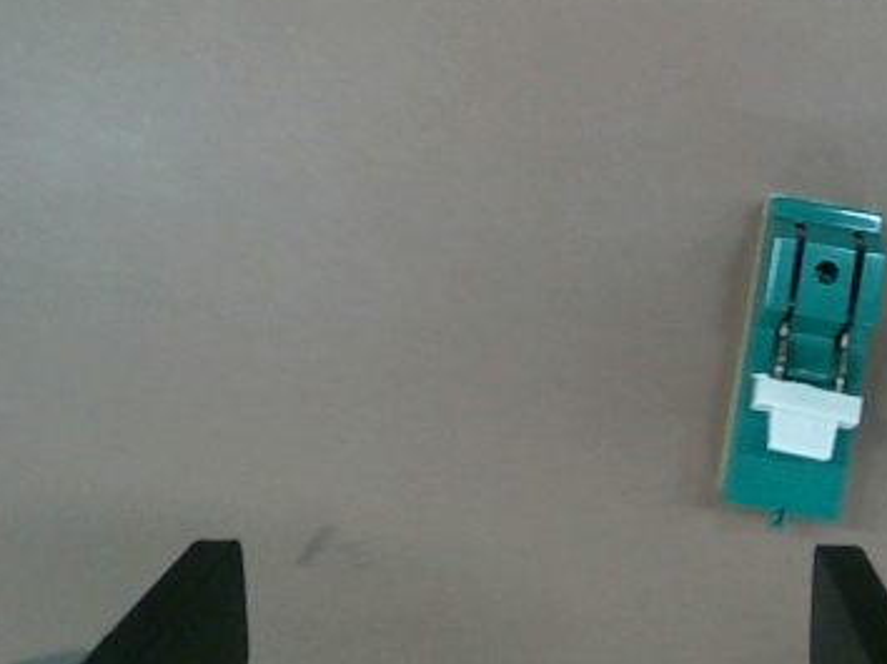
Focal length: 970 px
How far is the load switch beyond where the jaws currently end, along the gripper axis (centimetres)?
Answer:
19.5 centimeters.
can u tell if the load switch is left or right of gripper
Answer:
Right.
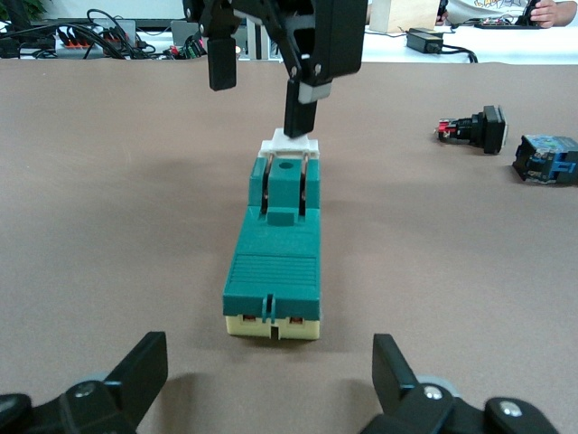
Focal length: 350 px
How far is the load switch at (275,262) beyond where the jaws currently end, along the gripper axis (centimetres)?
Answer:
0.8 centimeters.
